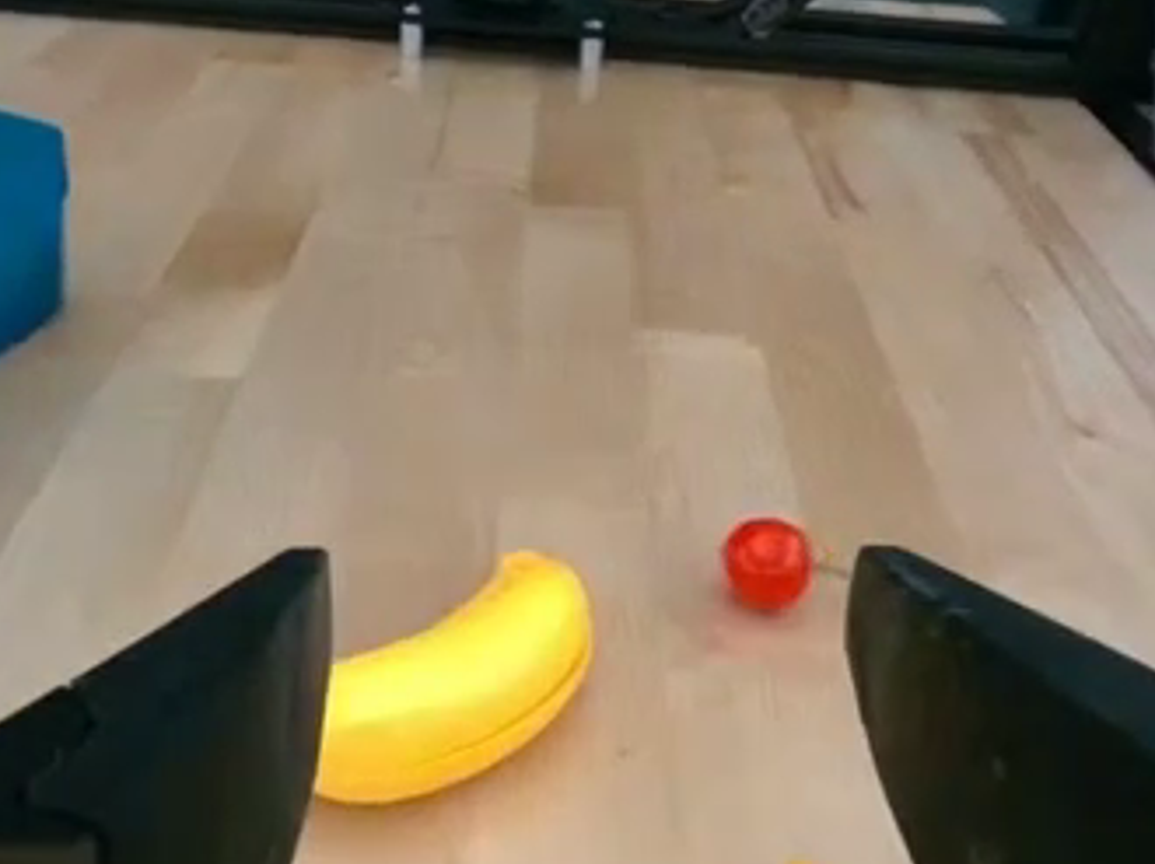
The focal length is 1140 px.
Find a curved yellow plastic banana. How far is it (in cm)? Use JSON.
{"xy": [442, 697], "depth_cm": 25.3}
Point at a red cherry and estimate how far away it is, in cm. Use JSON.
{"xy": [768, 550], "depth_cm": 31.2}
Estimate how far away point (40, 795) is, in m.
0.061
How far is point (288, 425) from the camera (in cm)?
37.8
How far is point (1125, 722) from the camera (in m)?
0.070
